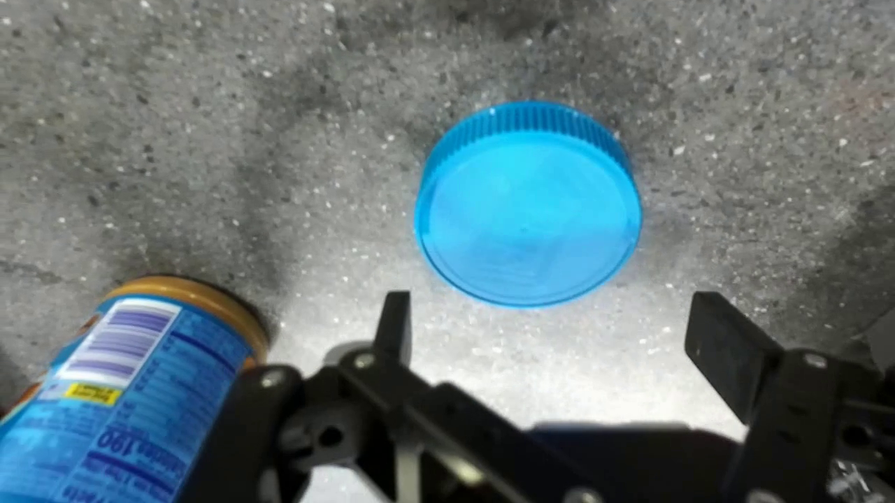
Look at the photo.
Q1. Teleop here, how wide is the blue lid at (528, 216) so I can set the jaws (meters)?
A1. Maybe 0.062 meters.

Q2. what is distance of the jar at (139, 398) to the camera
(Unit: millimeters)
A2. Depth: 173 millimeters.

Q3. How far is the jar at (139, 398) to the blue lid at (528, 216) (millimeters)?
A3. I get 143 millimeters.

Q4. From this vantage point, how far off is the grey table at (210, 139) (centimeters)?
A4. About 17.1 centimeters.

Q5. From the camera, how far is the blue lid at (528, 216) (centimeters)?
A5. 14.7 centimeters from the camera.

